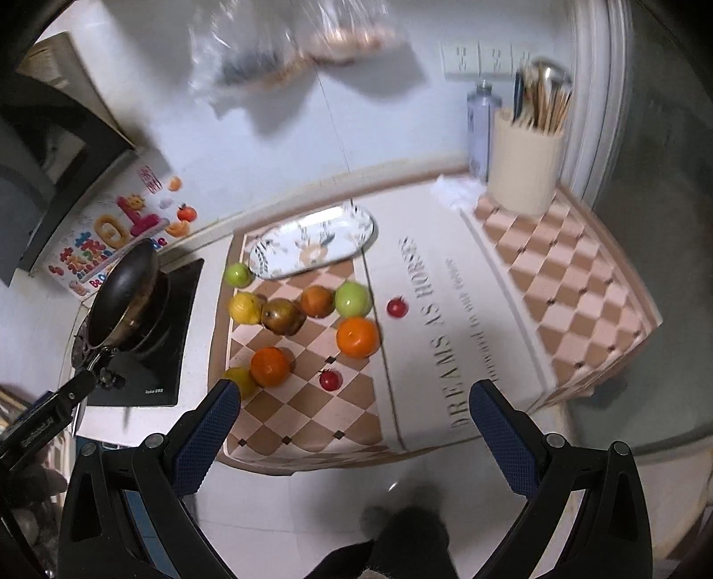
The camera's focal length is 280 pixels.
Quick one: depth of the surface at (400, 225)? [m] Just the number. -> 0.551
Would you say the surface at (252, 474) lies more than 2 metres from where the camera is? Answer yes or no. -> no
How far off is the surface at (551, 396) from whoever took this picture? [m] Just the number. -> 0.338
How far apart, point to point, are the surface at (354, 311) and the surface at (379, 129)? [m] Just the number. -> 0.417
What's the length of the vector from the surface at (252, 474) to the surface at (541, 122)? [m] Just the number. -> 1.573
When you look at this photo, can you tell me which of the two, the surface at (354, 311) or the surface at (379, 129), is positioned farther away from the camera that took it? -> surface at (379, 129)
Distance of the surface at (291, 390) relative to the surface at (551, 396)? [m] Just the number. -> 0.422
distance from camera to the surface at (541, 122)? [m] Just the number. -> 0.334
